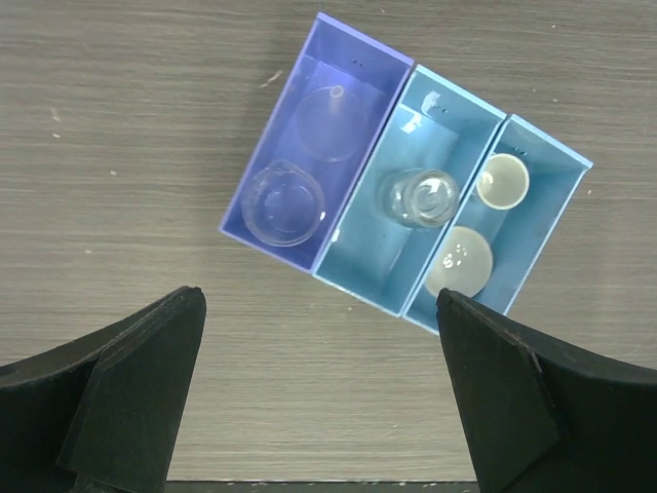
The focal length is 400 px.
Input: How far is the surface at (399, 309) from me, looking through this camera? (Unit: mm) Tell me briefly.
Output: 300 mm or so.
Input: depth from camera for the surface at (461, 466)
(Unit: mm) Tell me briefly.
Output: Around 395 mm.
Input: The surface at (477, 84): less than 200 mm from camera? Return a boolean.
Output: false
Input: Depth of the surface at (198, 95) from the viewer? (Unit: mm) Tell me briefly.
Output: Roughly 345 mm from the viewpoint.
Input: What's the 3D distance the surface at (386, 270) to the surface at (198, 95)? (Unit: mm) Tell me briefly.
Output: Looks like 225 mm.
